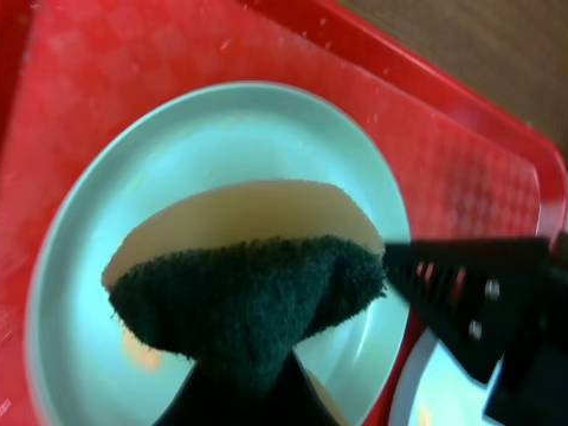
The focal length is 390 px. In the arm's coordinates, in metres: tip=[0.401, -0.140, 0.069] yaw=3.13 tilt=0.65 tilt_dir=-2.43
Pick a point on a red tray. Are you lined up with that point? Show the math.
Red tray: at (77, 63)
Spot straight below the gripper: (156, 285)
Gap right in the image ≈ -0.031 m
Gap up in the image ≈ 0.088 m
Image right, in the arm's axes = (cos(yaw), sin(yaw)) = (cos(3.13), sin(3.13)) = (-1.000, 0.012)
Image up, in the arm's axes = (-sin(yaw), cos(yaw)) = (-0.012, -1.000)
Move = gap right × image right + gap up × image up = -0.031 × (-1.000, 0.012) + 0.088 × (-0.012, -1.000) = (0.030, -0.088) m
Target = tip + move = (0.401, -0.140) + (0.030, -0.088) = (0.431, -0.228) m
Length of the move = √(0.030² + (-0.088)²) = 0.093 m
Lined up (within 0.02 m)? 0.093 ≥ 0.02, so no
